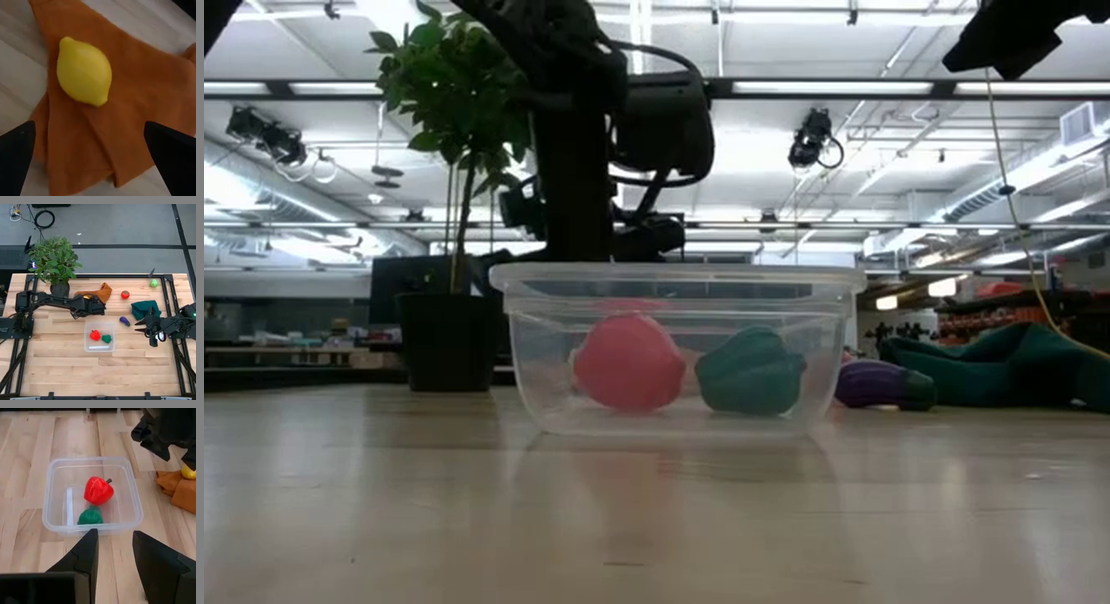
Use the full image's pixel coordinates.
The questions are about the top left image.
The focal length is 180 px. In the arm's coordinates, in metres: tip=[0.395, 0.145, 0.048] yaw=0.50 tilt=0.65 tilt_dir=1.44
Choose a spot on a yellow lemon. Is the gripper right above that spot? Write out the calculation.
Yellow lemon: at (84, 71)
Going straight down, the gripper lands at: (66, 130)
Offset right in the picture ≈ 0.004 m
Offset up in the picture ≈ 0.043 m
Picture right, in the arm's axes = (cos(yaw), sin(yaw)) = (cos(0.50), sin(0.50)) = (0.878, 0.479)
Picture up, in the arm's axes = (-sin(yaw), cos(yaw)) = (-0.479, 0.878)
Move = offset right · picture right + offset up · picture up = 0.004 · (0.878, 0.479) + 0.043 · (-0.479, 0.878) = (-0.017, 0.040) m
New position = tip + move = (0.395, 0.145) + (-0.017, 0.040) = (0.378, 0.185) m
Length of the move = √((-0.017)² + 0.040²) = 0.043 m
Lined up (within 0.02 m)? 0.043 ≥ 0.02, so no
